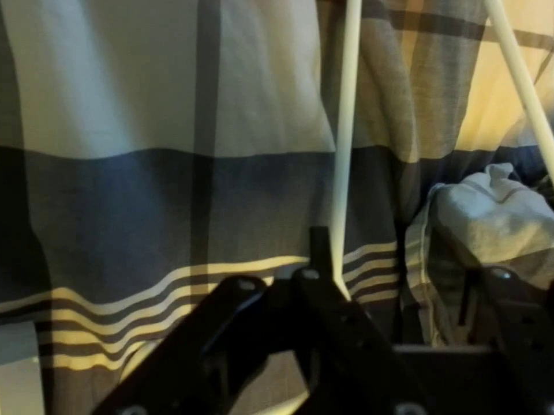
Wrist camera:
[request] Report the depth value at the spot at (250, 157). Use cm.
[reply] 19.4 cm.
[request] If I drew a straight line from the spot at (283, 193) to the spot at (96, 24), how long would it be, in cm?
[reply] 10.5 cm.
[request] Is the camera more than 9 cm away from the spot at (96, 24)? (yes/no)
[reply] Yes.
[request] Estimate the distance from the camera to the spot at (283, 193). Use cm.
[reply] 20.9 cm.
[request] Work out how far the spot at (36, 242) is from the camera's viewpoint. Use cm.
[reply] 15.6 cm.
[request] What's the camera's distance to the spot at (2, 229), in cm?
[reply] 14.9 cm.
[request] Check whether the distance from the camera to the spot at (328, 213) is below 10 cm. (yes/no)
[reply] No.
